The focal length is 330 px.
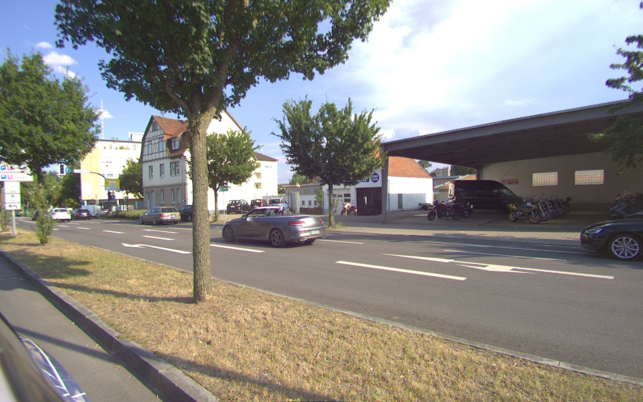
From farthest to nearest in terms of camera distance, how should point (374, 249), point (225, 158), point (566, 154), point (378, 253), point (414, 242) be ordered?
point (566, 154), point (225, 158), point (414, 242), point (374, 249), point (378, 253)

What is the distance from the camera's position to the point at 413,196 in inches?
1416

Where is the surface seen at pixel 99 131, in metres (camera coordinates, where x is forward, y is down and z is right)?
(12.52, -2.50, -8.13)

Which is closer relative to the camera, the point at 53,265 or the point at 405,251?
the point at 53,265

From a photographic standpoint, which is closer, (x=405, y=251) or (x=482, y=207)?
(x=405, y=251)

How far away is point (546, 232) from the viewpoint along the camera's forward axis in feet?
45.6

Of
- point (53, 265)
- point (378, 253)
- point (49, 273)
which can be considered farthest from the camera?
point (378, 253)

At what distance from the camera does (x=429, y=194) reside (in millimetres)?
39350

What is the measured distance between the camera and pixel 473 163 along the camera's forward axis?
32.0 meters

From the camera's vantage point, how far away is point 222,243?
525 inches

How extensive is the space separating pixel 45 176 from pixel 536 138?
23.1 meters

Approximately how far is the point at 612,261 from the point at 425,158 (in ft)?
59.7

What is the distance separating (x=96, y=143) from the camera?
12.6 meters

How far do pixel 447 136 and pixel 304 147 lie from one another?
25.6 feet

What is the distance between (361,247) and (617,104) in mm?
12241

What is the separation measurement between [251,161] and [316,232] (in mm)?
19165

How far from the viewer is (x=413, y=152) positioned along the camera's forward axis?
922 inches

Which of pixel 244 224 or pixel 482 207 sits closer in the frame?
pixel 244 224

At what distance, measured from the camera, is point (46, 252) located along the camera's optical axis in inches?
407

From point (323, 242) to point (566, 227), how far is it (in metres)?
11.9

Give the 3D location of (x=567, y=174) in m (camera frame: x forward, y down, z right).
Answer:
(30.23, -2.23, 22.71)

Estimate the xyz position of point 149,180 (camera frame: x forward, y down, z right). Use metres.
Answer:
(41.44, -2.37, -20.65)

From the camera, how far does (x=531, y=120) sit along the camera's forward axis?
50.9ft
